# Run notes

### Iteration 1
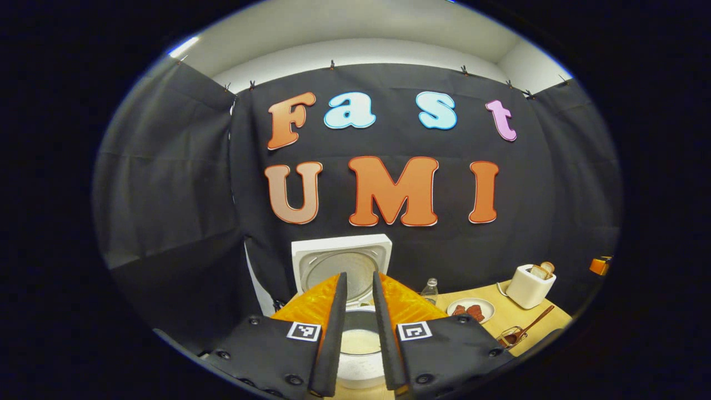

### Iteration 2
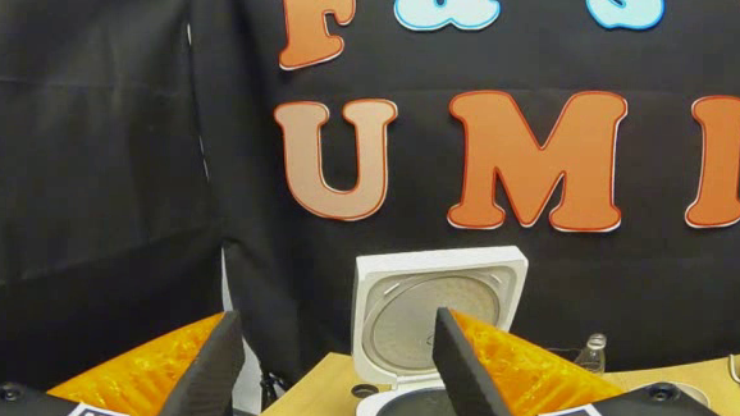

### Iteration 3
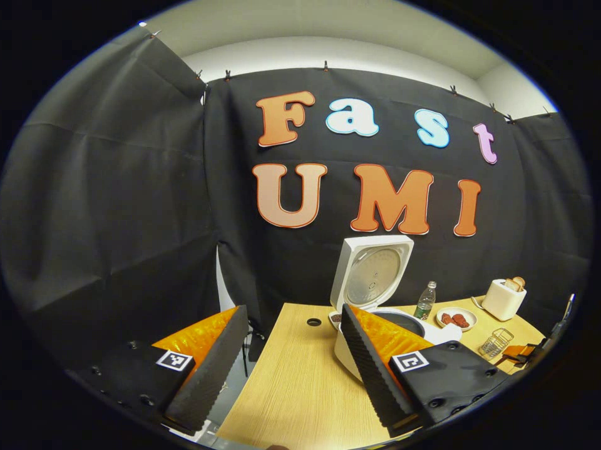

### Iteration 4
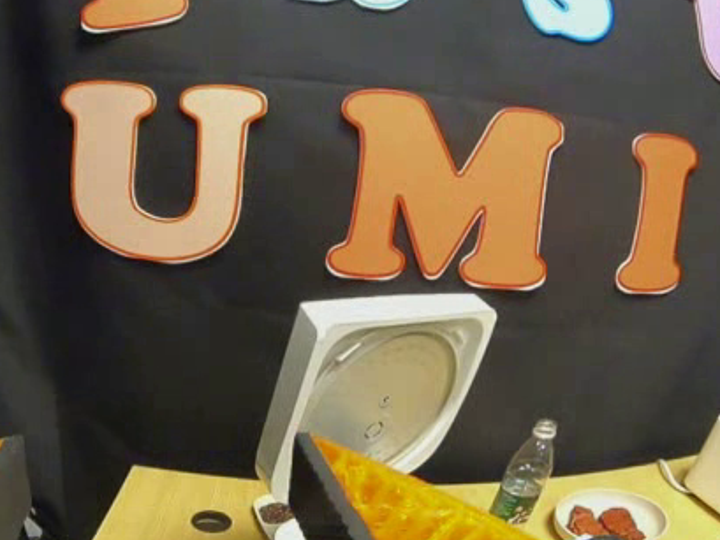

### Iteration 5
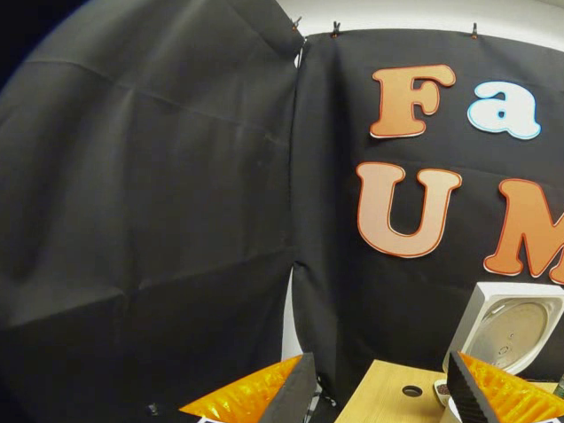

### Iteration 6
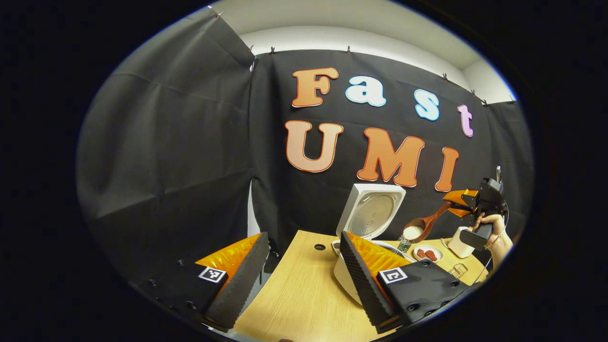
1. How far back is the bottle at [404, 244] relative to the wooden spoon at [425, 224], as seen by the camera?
It's 22.4 centimeters deeper.
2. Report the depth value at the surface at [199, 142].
I'd estimate 51.4 centimeters.
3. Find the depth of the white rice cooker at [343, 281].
Roughly 36.7 centimeters.
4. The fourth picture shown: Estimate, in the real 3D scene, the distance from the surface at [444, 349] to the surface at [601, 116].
They're about 60.7 centimeters apart.
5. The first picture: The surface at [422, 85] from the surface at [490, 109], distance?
They're about 39.0 centimeters apart.
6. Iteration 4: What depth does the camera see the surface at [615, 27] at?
Close to 88.1 centimeters.
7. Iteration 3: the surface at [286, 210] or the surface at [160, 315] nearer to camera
I'd say the surface at [160, 315].
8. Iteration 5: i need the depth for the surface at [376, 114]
Close to 87.2 centimeters.
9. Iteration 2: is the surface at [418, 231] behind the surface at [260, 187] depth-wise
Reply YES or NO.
NO
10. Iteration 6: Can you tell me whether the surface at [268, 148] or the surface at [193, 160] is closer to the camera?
That's the surface at [193, 160].
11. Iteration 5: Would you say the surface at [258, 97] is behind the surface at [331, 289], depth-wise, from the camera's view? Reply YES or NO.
NO
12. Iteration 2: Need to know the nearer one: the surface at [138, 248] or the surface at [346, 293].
the surface at [138, 248]
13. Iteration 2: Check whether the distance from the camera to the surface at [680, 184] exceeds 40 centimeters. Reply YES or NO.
YES
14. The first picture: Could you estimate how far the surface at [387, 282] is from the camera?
Maybe 12.6 centimeters.
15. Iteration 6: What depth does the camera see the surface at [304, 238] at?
Maybe 77.0 centimeters.
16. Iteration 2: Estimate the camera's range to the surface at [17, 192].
Estimated at 53.5 centimeters.
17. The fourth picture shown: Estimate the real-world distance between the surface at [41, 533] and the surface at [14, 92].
Around 111.0 centimeters.
